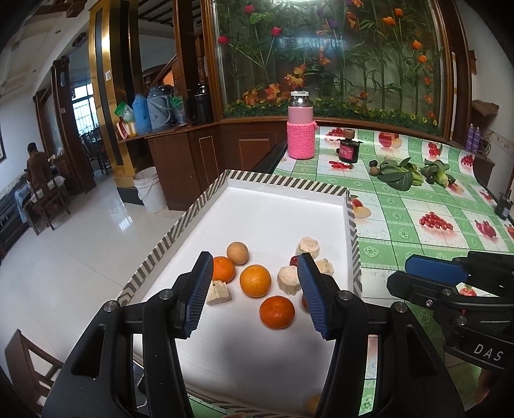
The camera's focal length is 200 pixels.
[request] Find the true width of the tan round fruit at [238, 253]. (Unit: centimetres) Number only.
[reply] 2.6
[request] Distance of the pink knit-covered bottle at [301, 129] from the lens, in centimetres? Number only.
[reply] 46.8
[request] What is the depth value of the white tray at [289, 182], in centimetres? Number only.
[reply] 33.7
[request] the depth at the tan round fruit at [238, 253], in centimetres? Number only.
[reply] 22.0
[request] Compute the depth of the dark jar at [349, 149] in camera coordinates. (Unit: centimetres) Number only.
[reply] 47.1
